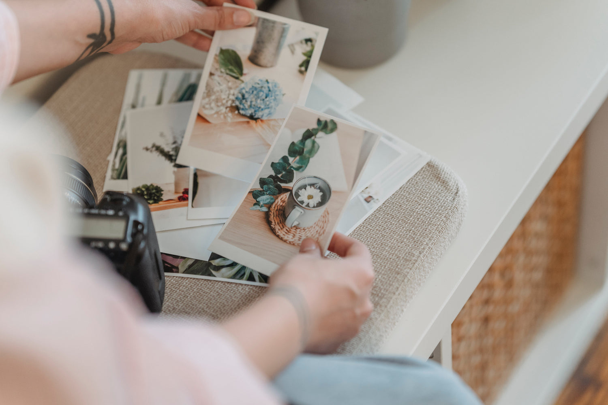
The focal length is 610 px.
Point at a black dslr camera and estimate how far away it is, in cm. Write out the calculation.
Location: (116, 231)
Opposite edges: (58, 155), (164, 296)
Span in the image = sqrt((164 - 58)^2 + (296 - 155)^2) = 176 px
Actual span: about 14.0 cm
Depth = focal length * actual span / span in the image = 610 * 14.0 / 176 = 48.5 cm
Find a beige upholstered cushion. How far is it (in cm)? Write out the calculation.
Location: (383, 231)
Opposite edges: (42, 110), (429, 271)
Span in the image = sqrt((429 - 42)^2 + (271 - 110)^2) = 419 px
Actual span: about 40.4 cm
Depth = focal length * actual span / span in the image = 610 * 40.4 / 419 = 58.8 cm
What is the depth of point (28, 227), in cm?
35.1
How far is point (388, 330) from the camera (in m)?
0.54
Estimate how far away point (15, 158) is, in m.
0.35
